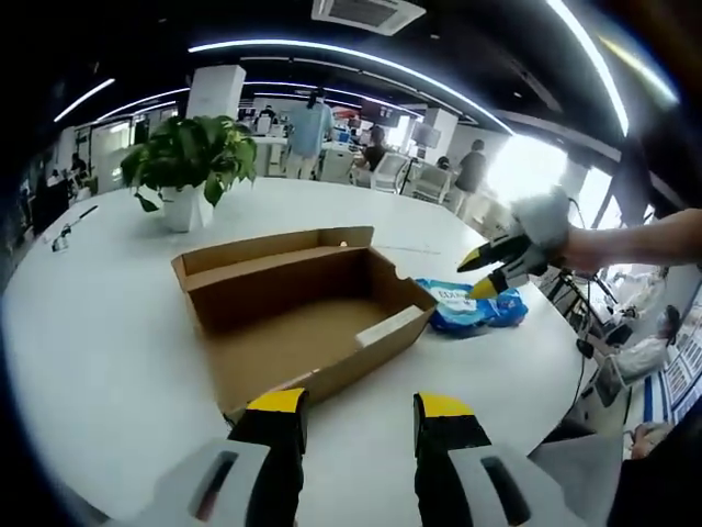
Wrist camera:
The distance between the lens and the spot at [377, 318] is 38.1 centimetres.
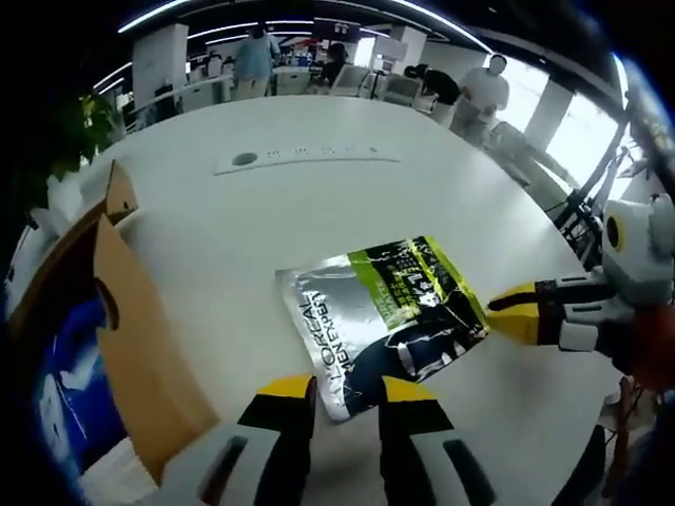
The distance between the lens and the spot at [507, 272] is 23.0 centimetres.
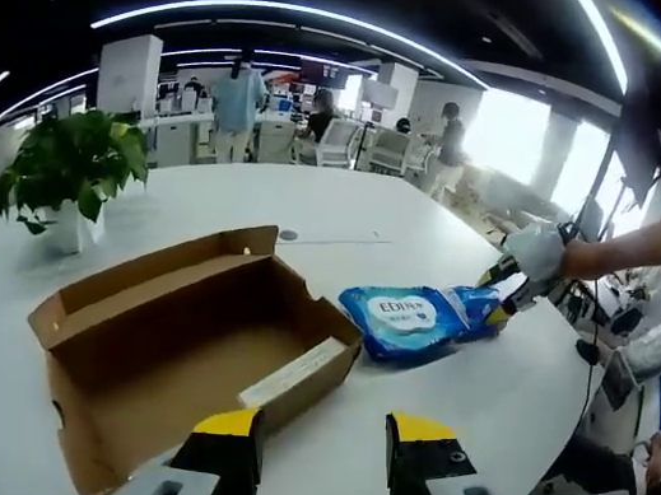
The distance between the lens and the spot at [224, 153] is 249.9 centimetres.
